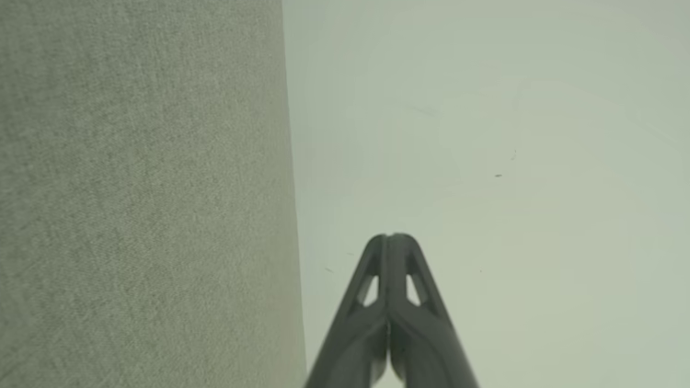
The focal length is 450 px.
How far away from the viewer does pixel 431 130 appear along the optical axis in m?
0.56

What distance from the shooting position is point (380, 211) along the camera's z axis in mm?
615

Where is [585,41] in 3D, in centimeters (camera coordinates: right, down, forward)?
(27.6, -17.6, 49.4)

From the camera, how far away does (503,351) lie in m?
0.64

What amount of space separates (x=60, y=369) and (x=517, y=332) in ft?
1.98

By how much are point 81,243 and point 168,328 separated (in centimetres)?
7.8

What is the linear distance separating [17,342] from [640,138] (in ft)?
2.00

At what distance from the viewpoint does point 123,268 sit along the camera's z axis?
17.4 cm

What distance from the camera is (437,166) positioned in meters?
0.58

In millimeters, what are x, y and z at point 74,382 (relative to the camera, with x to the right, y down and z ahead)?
(-89, 62, 149)

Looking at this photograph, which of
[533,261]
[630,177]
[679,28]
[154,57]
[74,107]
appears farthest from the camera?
[533,261]

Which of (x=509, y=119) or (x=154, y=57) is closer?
(x=154, y=57)

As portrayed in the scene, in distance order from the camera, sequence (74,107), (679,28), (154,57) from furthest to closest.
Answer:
(679,28), (154,57), (74,107)

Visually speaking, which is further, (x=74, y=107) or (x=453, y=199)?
(x=453, y=199)

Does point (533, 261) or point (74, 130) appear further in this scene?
point (533, 261)

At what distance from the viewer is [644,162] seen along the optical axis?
1.729 ft

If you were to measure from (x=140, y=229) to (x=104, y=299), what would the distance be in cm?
3.2

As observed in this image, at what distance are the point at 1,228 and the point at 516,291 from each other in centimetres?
59.8

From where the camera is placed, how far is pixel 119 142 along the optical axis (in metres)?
0.17

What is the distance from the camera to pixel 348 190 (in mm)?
612

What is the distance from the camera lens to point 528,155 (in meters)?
0.55

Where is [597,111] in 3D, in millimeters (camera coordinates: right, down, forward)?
(305, -100, 518)

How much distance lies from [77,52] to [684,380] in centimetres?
81.6
